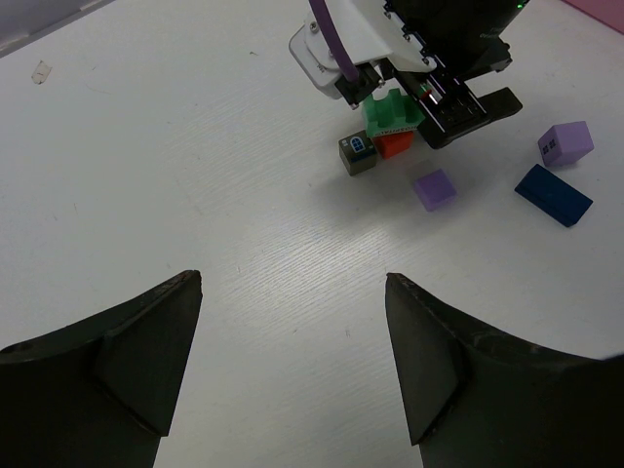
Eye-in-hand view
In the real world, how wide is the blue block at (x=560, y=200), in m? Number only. 0.033
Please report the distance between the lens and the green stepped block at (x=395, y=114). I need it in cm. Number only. 34.0
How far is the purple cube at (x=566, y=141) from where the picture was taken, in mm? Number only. 347
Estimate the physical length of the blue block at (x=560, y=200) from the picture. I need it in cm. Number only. 5.9
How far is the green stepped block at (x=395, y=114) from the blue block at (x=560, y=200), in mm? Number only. 174
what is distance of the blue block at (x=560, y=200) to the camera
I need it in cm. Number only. 35.1
